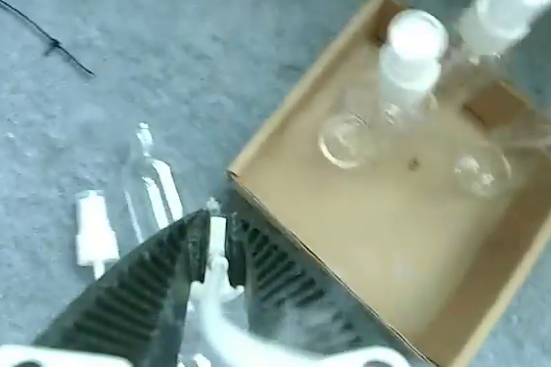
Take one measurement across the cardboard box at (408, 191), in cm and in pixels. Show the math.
Physical size ≈ 15.4 cm
Endpoints: (338, 277), (498, 84)
Apparent size = sqrt((498 - 338)^2 + (277 - 84)^2) = 251 px
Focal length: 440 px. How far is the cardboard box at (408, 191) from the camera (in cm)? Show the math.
Depth = focal length * physical size / apparent size = 440 * 15.4 / 251 = 27.0 cm
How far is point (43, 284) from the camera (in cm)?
26.5
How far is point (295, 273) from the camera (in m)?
0.102
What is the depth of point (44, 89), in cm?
29.4
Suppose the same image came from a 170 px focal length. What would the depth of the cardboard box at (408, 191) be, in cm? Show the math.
Depth = focal length * physical size / apparent size = 170 * 15.4 / 251 = 10.4 cm
